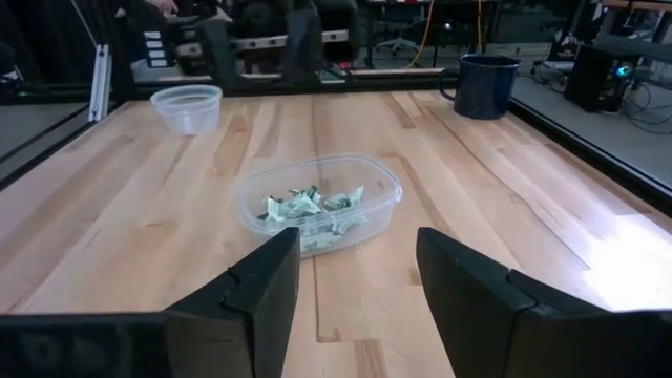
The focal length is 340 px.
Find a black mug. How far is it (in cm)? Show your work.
Location: (486, 78)
Edges: (469, 117), (482, 54)
Apparent span = sqrt((482 - 469)^2 + (117 - 54)^2) = 64 px
True span ≈ 11.1 cm
Distance from the camera = focal length * true span / apparent span = 340 * 11.1 / 64 = 59.0 cm
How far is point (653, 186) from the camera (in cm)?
36.6
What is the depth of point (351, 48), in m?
0.333
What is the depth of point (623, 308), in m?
0.252
